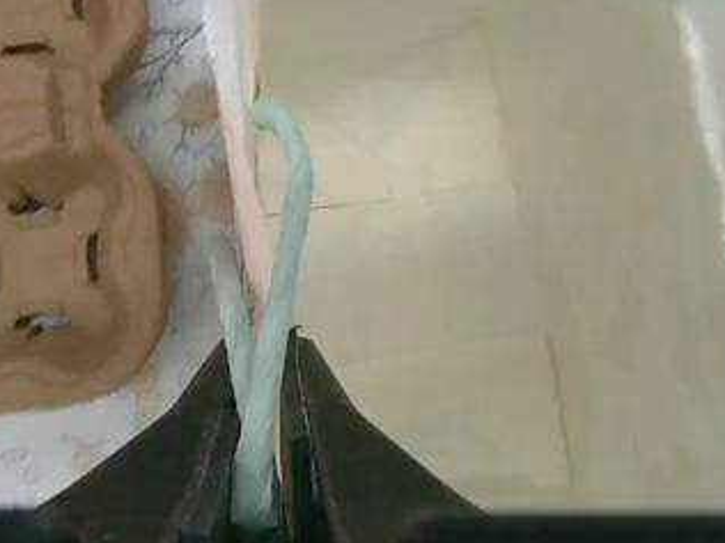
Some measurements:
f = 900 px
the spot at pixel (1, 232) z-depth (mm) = 348
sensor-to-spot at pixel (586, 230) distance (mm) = 337
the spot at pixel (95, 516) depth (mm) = 75
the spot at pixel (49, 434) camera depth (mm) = 371
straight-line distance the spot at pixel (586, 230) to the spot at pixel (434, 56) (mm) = 95
